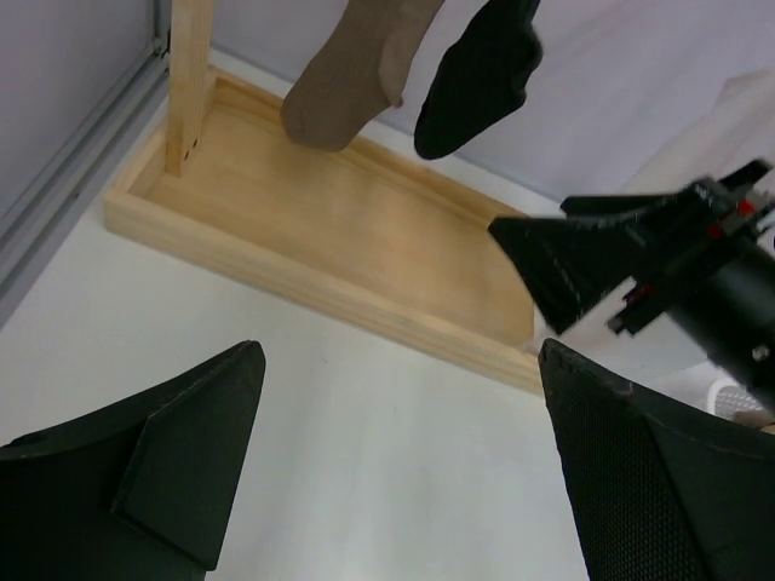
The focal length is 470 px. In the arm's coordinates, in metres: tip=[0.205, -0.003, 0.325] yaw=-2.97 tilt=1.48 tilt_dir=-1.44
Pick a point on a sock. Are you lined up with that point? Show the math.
Sock: pixel (486, 69)
Going straight down, the gripper lands at: (250, 511)
Offset right in the picture ≈ 0.073 m
Offset up in the picture ≈ 0.237 m
Picture right, in the arm's axes = (cos(yaw), sin(yaw)) = (cos(-2.97), sin(-2.97)) = (-0.985, -0.171)
Picture up, in the arm's axes = (-sin(yaw), cos(yaw)) = (0.171, -0.985)
Move = offset right × picture right + offset up × picture up = 0.073 × (-0.985, -0.171) + 0.237 × (0.171, -0.985) = (-0.031, -0.246) m
Target = tip + move = (0.205, -0.003) + (-0.031, -0.246) = (0.174, -0.249) m
Distance to move = √((-0.031)² + (-0.246)²) = 0.248 m
Lined up (within 0.02 m)? 0.248 ≥ 0.02, so no
